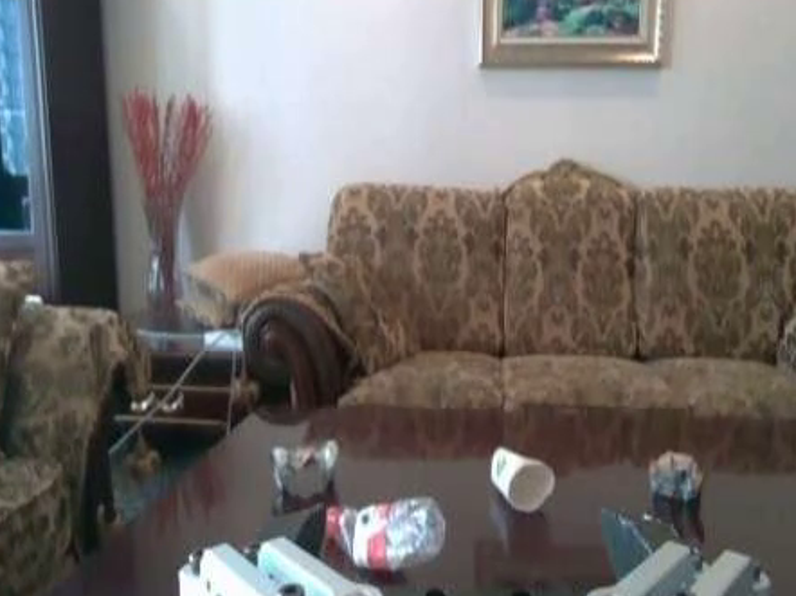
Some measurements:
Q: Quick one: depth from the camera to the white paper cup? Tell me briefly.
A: 943 millimeters, roughly.
